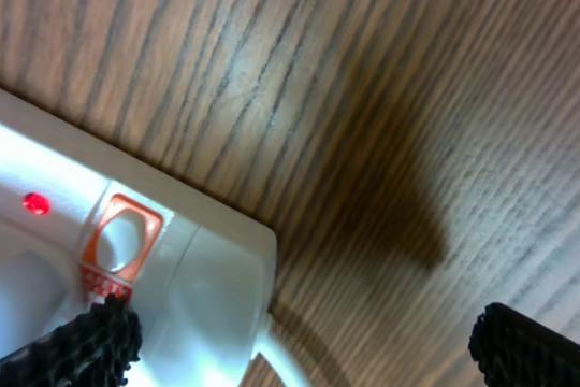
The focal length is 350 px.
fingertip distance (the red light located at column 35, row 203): 8.0 centimetres
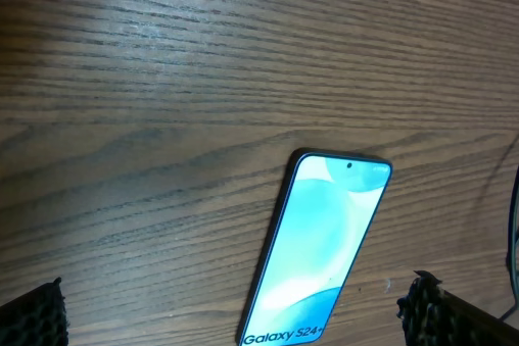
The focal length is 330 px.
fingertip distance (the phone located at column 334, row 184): 13.2 centimetres
